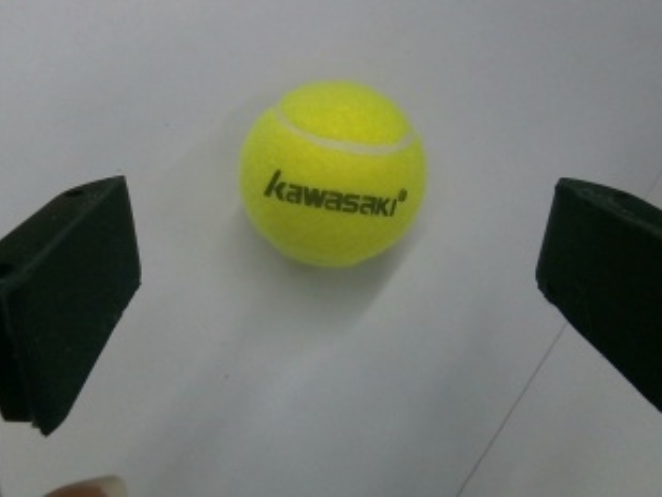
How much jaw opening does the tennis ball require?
roughly 0.061 m
